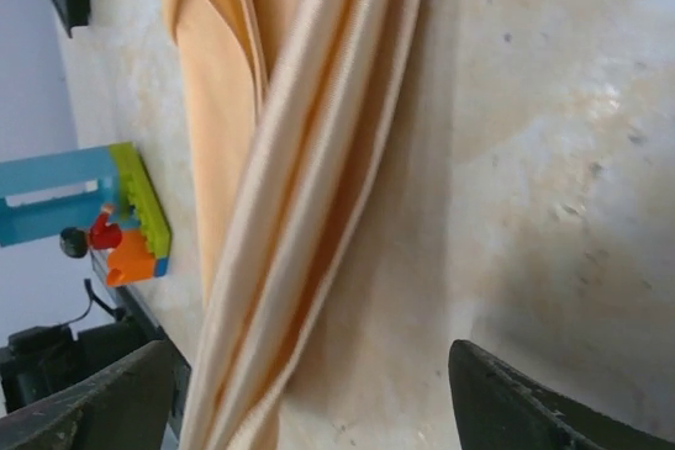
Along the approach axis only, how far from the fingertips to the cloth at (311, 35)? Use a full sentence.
In the gripper's forward direction, the gap from the tips to the cloth at (311, 35) measures 0.06 m.
